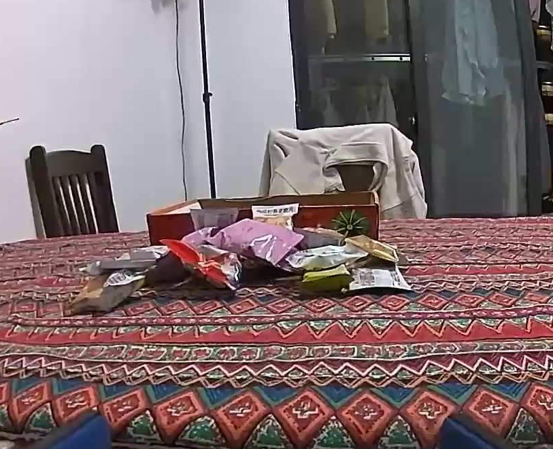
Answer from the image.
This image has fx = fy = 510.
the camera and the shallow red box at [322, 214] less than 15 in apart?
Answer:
no
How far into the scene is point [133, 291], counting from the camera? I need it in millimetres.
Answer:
515 mm or so.
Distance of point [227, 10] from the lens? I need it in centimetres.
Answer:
Point [227, 10] sits about 218.7 cm away.
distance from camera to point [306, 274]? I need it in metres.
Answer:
It's roughly 0.509 m from the lens.
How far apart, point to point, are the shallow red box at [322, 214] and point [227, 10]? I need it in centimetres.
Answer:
Straight line: 182.6 cm.
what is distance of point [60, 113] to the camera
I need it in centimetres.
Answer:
The depth is 134.2 cm.
